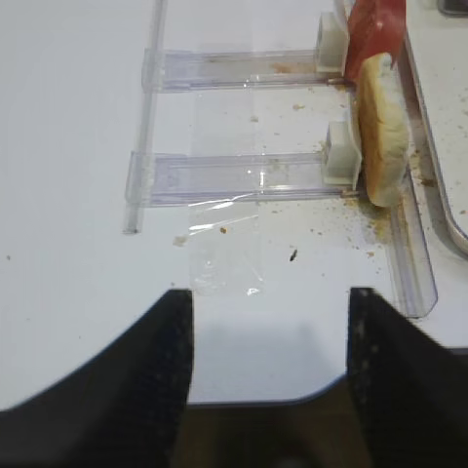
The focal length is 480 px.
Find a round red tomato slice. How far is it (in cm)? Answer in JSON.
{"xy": [375, 19], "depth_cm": 30.9}
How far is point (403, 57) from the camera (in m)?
0.374
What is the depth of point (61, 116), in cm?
35.5
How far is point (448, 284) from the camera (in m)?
0.286
